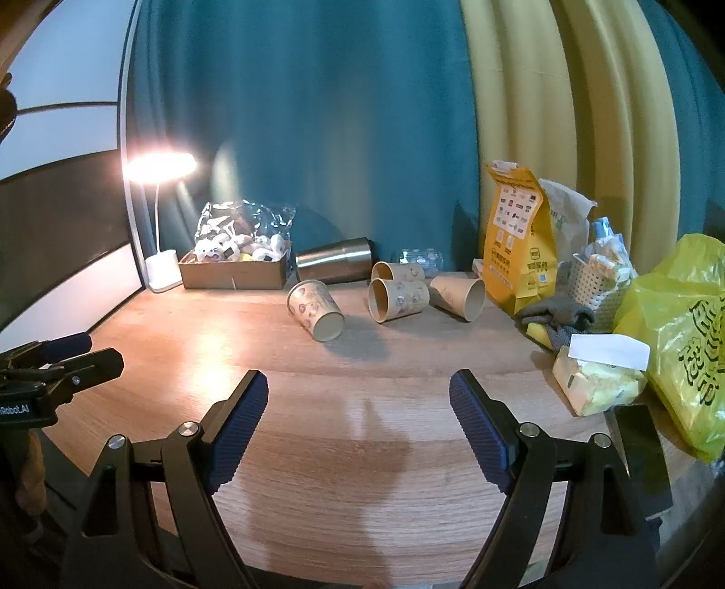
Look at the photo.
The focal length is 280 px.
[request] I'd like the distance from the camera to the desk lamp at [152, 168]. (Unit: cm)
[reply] 42.4
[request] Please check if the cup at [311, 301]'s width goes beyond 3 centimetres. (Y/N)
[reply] Y
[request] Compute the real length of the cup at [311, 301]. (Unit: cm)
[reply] 10.3
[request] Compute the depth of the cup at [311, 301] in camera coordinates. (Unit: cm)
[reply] 40.4
